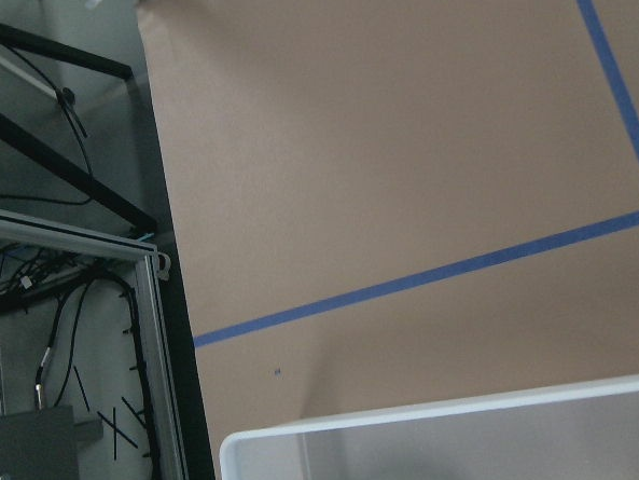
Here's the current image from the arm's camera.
### is the spot at <339, 159> nearer to camera compared to the spot at <17, 350>
Format: JSON
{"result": true}

### The spot at <383, 17> is how far from the camera? (in millimetres) Format: JSON
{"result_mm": 449}

### distance camera the spot at <474, 192>
(in millimetres) Format: JSON
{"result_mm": 397}

### I'd like the distance from the camera to the spot at <558, 334>. (in millimetres) Format: JSON
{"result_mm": 360}

### I'd like to know the distance between the spot at <140, 394> and the spot at <339, 159>. (in millimetres) Format: JSON
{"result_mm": 1132}

### Give the depth of the spot at <124, 389> relative to the camera. (in millimetres) Format: JSON
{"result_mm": 1362}

### how far away is the spot at <140, 394> from the camera in this shot
(in millimetres) Format: JSON
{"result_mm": 1341}

### Measure the straight-line distance from the spot at <558, 334> to the spot at <17, 350>. (in millimetres) Format: JSON
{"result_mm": 1620}

